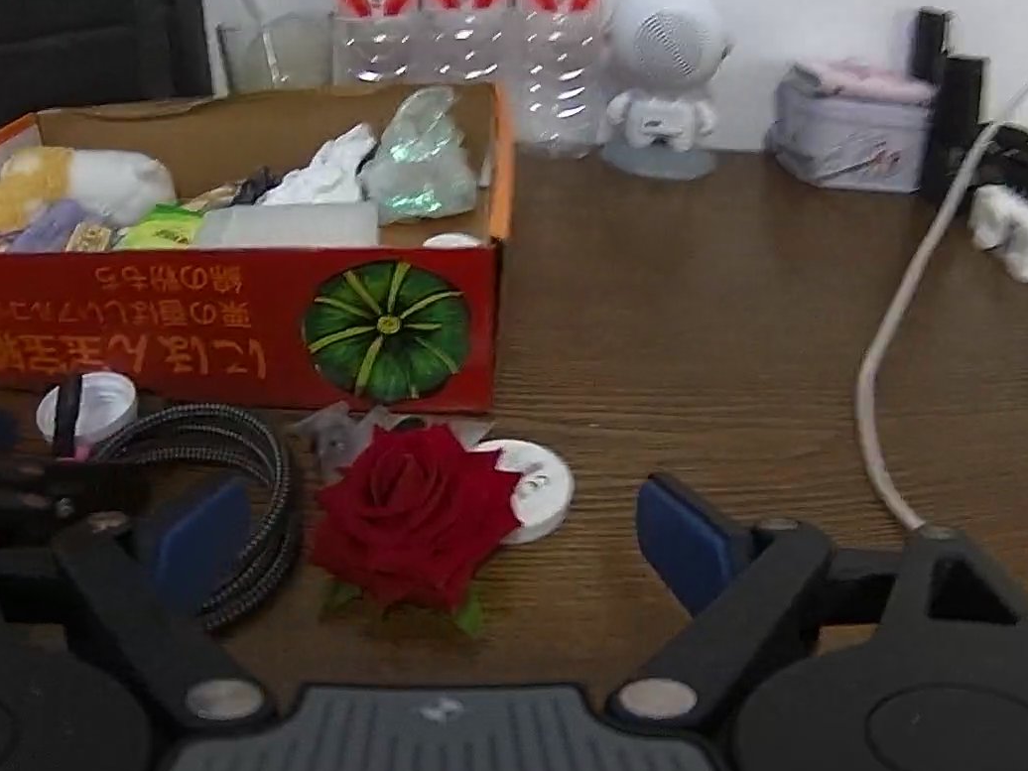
The vertical direction in the picture that takes the green packet near (169, 226) to the red rose near (422, 509) is down.
Horizontal move in the image needed to bring the green packet near (169, 226) to the red rose near (422, 509): right.
toward the red rose near (422, 509), the camera-relative depth direction for the green packet near (169, 226): closer
